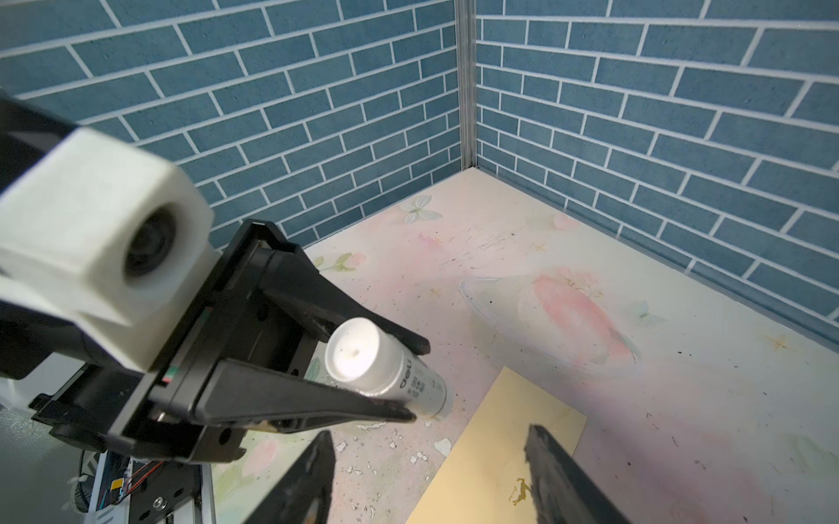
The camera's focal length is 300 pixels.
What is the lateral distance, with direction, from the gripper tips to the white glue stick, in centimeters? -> Left 1.2 centimeters.
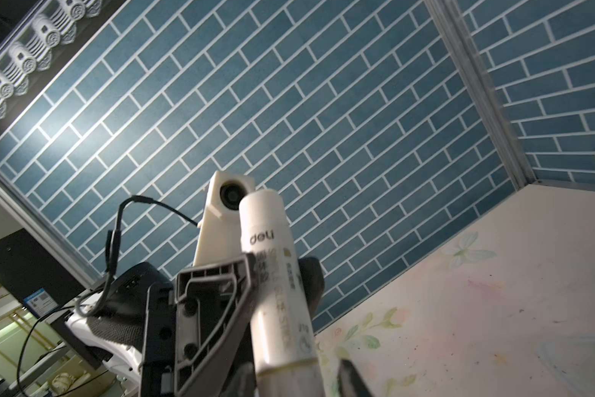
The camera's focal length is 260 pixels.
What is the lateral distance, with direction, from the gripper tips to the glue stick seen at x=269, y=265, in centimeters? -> Left 0.9 centimeters.
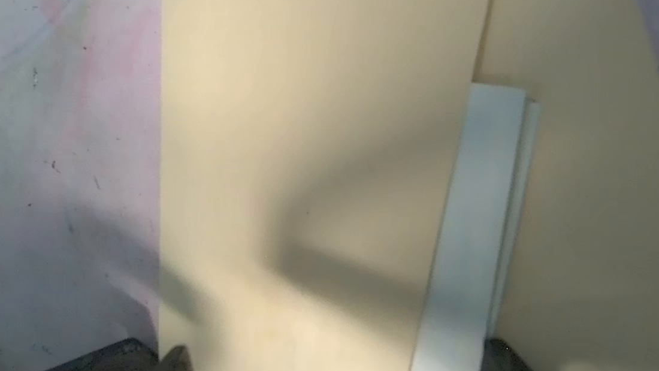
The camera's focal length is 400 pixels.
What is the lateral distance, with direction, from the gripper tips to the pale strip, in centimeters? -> Right 3.3 centimeters.
